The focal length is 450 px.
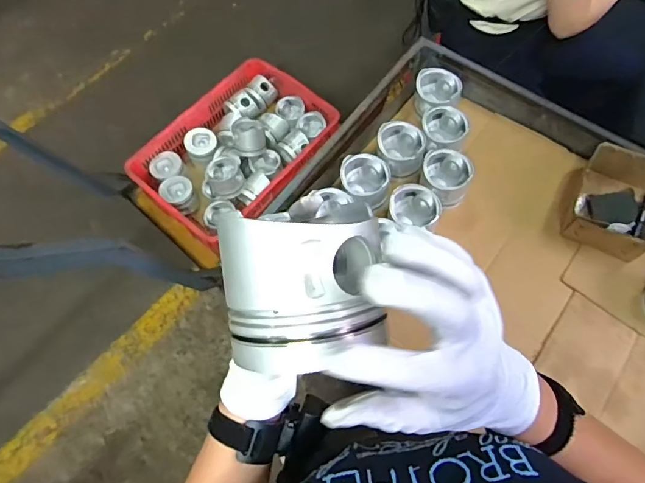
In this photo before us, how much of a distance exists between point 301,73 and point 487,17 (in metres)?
1.62

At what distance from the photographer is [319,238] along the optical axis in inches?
9.73

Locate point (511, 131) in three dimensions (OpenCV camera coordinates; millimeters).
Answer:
(437, -254, 1002)

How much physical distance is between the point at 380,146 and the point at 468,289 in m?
0.74

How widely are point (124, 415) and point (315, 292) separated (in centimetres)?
142.3

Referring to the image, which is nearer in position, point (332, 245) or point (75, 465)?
point (332, 245)

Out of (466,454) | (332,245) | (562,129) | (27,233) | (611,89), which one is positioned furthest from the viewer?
(27,233)

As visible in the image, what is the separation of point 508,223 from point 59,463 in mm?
1466

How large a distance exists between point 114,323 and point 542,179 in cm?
141.9

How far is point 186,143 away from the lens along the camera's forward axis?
1490 millimetres

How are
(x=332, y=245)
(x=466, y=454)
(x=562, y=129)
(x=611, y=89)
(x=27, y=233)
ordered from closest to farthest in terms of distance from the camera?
(x=332, y=245) → (x=466, y=454) → (x=562, y=129) → (x=611, y=89) → (x=27, y=233)

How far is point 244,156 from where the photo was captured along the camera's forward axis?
1.45 m

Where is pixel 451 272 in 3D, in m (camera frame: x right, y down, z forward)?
(0.071, 0.017, 0.240)

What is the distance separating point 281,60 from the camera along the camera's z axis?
8.107 feet

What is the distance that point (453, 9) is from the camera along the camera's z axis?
1.07 meters

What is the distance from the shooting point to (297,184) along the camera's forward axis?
3.084 feet

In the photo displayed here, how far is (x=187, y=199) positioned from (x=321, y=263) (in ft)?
4.21

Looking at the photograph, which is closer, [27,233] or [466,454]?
[466,454]

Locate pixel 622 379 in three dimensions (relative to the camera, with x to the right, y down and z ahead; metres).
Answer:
(0.557, 0.257, 0.796)

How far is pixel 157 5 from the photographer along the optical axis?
2.26m

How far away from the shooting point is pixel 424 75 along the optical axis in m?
1.01

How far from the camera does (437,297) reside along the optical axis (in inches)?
9.09

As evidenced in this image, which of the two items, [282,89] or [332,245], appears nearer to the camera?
[332,245]
